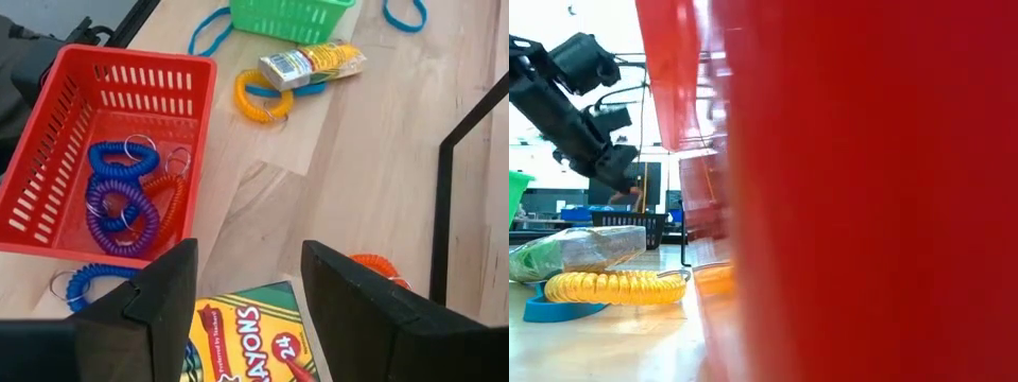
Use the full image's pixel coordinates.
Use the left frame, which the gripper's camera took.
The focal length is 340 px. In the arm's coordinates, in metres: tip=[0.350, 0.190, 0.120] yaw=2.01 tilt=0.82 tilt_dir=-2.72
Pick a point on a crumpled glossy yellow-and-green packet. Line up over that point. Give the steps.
Crumpled glossy yellow-and-green packet: pixel (312, 65)
Spot straight below the gripper: (238, 303)
Offset right in the picture ≈ 0.063 m
Offset up in the picture ≈ 0.190 m
Picture right, in the arm's axes = (cos(yaw), sin(yaw)) = (cos(2.01), sin(2.01)) = (-0.425, 0.905)
Picture up, in the arm's axes = (-sin(yaw), cos(yaw)) = (-0.905, -0.425)
Move = offset right · picture right + offset up · picture up = 0.063 · (-0.425, 0.905) + 0.190 · (-0.905, -0.425) = (-0.199, -0.024) m
New position = tip + move = (0.350, 0.190) + (-0.199, -0.024) = (0.151, 0.166) m
Length of the move = √((-0.199)² + (-0.024)²) = 0.200 m
Lined up before moving (within 0.02 m)? 0.200 ≥ 0.02, so no
